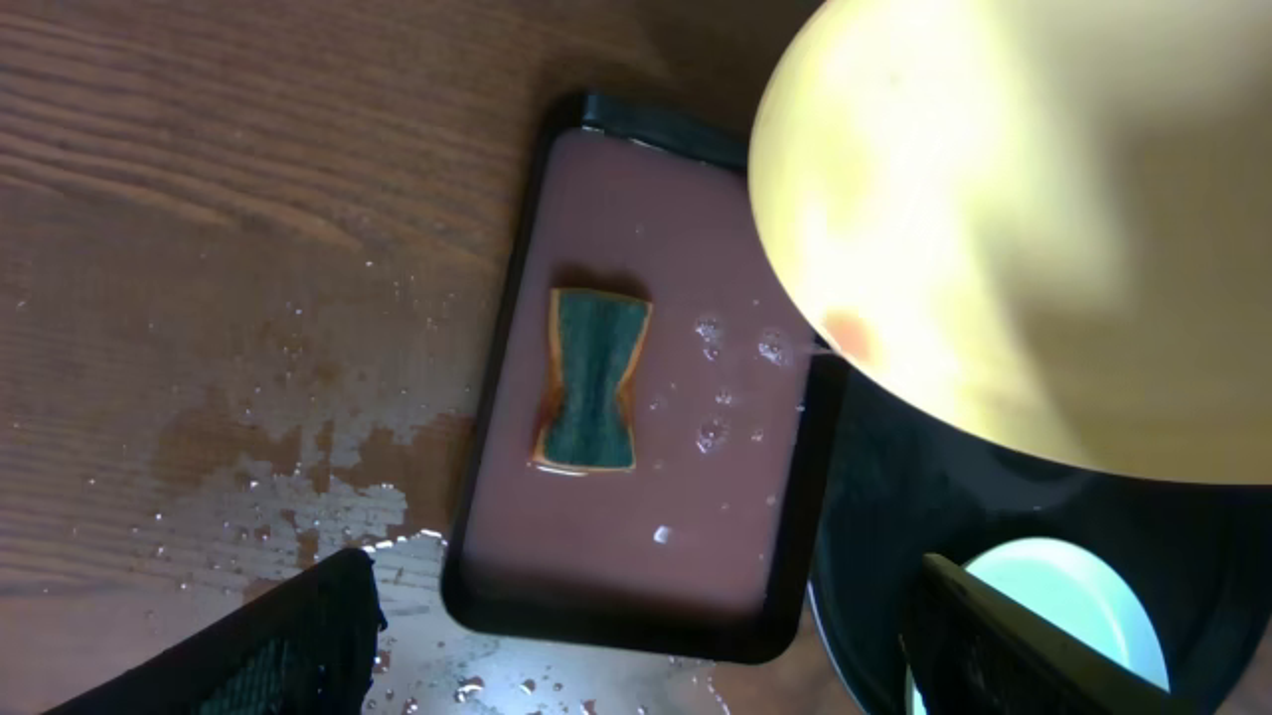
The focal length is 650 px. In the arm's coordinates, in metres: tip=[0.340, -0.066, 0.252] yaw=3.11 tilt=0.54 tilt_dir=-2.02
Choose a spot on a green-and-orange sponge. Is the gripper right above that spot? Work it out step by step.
Green-and-orange sponge: pixel (593, 378)
Spot straight below the gripper: (523, 435)
Error right in the image ≈ 0.033 m
Error up in the image ≈ 0.031 m
Image right, in the arm's axes = (cos(yaw), sin(yaw)) = (cos(3.11), sin(3.11)) = (-1.000, 0.032)
Image up, in the arm's axes = (-sin(yaw), cos(yaw)) = (-0.032, -1.000)
Move = error right × image right + error up × image up = 0.033 × (-1.000, 0.032) + 0.031 × (-0.032, -1.000) = (-0.034, -0.030) m
Target = tip + move = (0.340, -0.066) + (-0.034, -0.030) = (0.306, -0.096) m
Distance to move = √((-0.034)² + (-0.030)²) = 0.045 m
Lined up (within 0.02 m)? 0.045 ≥ 0.02, so no
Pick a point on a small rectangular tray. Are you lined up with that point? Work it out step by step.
Small rectangular tray: pixel (656, 519)
Spot straight below the gripper: (523, 435)
Error right in the image ≈ 0.075 m
Error up in the image ≈ -0.048 m
Image right, in the arm's axes = (cos(yaw), sin(yaw)) = (cos(3.11), sin(3.11)) = (-1.000, 0.032)
Image up, in the arm's axes = (-sin(yaw), cos(yaw)) = (-0.032, -1.000)
Move = error right × image right + error up × image up = 0.075 × (-1.000, 0.032) + (-0.048) × (-0.032, -1.000) = (-0.073, 0.050) m
Target = tip + move = (0.340, -0.066) + (-0.073, 0.050) = (0.267, -0.016) m
Distance to move = √((-0.073)² + 0.050²) = 0.088 m
Lined up (within 0.02 m)? 0.088 ≥ 0.02, so no
